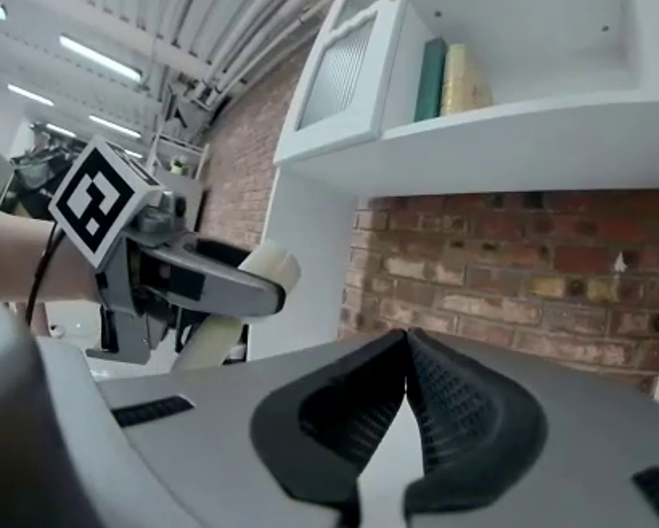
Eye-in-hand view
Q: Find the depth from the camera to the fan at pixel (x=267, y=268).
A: 19.8 cm.
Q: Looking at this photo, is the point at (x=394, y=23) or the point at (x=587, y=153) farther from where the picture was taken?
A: The point at (x=394, y=23).
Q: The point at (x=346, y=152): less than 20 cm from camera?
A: No.
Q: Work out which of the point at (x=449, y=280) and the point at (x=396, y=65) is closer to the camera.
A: The point at (x=396, y=65).
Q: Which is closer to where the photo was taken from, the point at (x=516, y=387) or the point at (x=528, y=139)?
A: The point at (x=516, y=387).
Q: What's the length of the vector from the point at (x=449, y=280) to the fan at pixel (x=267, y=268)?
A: 46.7 cm.
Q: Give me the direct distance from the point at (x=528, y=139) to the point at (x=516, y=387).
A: 28.0 cm.
